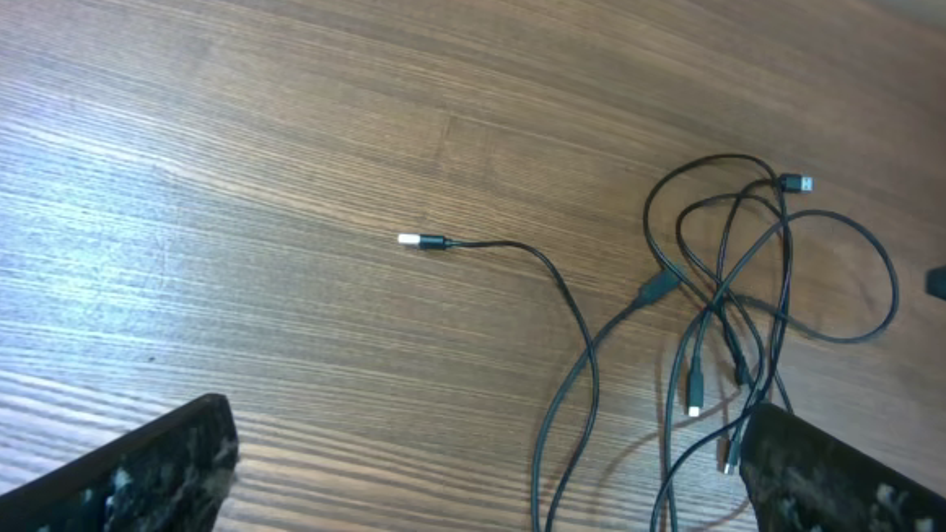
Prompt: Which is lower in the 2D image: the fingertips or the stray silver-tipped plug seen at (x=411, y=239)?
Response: The fingertips are lower in the 2D image.

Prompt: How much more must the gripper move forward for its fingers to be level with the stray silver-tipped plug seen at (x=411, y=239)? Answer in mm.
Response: 242mm along the approach axis.

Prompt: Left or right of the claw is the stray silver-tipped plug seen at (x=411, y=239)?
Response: Left, that's it.

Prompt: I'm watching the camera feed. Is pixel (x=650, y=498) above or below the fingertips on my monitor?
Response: In the image, pixel (x=650, y=498) is below the fingertips.

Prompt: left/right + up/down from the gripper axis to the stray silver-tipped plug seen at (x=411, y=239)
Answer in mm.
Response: You'd move 55mm to the left and 81mm down.

